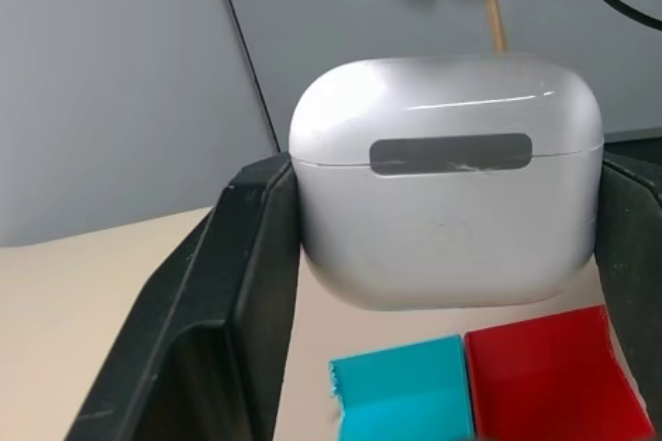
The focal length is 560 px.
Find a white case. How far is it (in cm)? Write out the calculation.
Pixel: (448, 171)
Opposite edges: (298, 187), (598, 177)
Size in pixels = √((598 - 298)² + (187 - 177)²) = 300 px
Actual size ≈ 4.7 cm
Distance = focal length × actual size / size in pixels = 560 × 4.7 / 300 = 8.8 cm
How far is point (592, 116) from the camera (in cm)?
8.5
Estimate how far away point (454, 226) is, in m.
0.089
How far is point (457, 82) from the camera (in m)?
0.086
